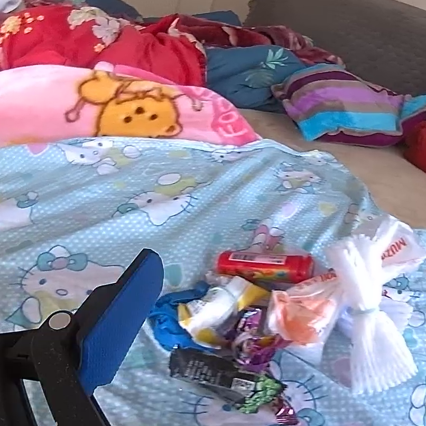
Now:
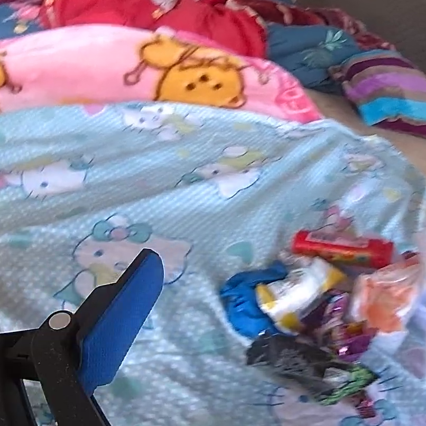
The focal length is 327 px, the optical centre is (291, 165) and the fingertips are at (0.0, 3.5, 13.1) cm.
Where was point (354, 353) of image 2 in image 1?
[259, 364]
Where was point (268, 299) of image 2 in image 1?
[185, 317]
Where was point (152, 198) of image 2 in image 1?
[88, 229]
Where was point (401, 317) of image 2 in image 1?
[318, 329]
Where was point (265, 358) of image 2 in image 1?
[179, 369]
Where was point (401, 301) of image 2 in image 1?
[318, 314]
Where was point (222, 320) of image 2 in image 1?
[151, 337]
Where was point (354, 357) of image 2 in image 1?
[260, 368]
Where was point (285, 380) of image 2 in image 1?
[205, 391]
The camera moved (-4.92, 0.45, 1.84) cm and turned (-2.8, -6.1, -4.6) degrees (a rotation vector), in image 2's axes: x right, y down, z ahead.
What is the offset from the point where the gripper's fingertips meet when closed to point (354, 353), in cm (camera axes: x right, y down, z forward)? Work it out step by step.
Match in image 1: (259, 364)
Lens distortion: too large to triangulate
Estimated depth ≈ 17.4 cm
Right of the camera ≈ 3.9 cm
Down from the camera ≈ 11.6 cm
Offset = (right, down, depth) - fingertips = (3.9, 11.6, 17.4) - (0.0, 3.5, 13.1) = (3.9, 8.1, 4.3) cm
Between the fingers? no
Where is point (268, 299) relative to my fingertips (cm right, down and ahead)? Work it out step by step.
Match in image 1: (185, 317)
Lens distortion: too large to triangulate
Estimated depth ≈ 21.4 cm
Right of the camera ≈ -1.6 cm
Down from the camera ≈ 9.4 cm
Offset = (right, down, depth) - fingertips = (-1.6, 9.4, 21.4) - (0.0, 3.5, 13.1) = (-1.6, 5.9, 8.3) cm
Between the fingers? no
